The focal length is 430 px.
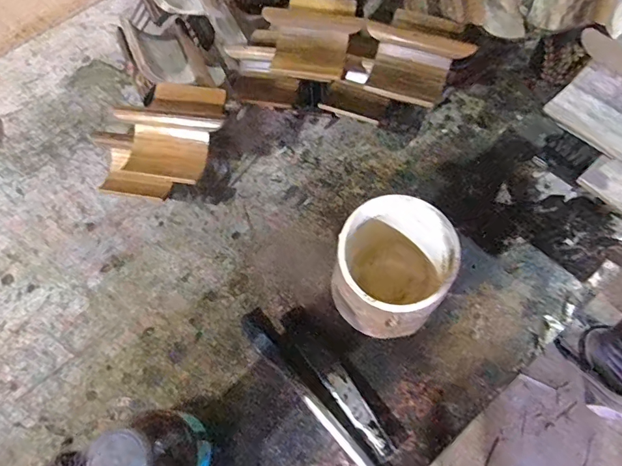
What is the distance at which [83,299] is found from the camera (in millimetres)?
458

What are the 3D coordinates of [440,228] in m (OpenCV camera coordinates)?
(0.105, -0.003, 0.348)

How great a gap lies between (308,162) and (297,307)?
0.178 meters

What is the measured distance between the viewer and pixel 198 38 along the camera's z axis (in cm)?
54.8

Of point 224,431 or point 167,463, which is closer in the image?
point 167,463

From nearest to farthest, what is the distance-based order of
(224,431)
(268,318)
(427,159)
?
(224,431) → (268,318) → (427,159)

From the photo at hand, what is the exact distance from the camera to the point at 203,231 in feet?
1.594

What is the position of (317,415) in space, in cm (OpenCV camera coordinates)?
(0.6, 16.6, 38.9)

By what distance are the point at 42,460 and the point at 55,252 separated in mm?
214

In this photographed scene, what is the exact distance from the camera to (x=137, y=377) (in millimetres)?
421

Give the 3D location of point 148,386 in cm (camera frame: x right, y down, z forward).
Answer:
(-15.8, 15.0, 41.6)

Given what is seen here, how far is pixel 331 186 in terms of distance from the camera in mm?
498

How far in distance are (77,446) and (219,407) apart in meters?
0.134

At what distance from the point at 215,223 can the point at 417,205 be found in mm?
240

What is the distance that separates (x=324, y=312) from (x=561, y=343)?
666 mm

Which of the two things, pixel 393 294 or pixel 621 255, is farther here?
pixel 621 255

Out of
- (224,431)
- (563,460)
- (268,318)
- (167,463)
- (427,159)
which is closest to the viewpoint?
(167,463)

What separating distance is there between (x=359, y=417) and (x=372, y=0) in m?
0.545

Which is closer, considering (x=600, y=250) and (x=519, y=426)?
(x=600, y=250)

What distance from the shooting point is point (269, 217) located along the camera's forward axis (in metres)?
0.487

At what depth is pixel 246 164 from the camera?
520mm

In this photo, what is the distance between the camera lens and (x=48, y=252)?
1.599ft

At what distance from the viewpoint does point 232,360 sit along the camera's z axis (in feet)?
1.385
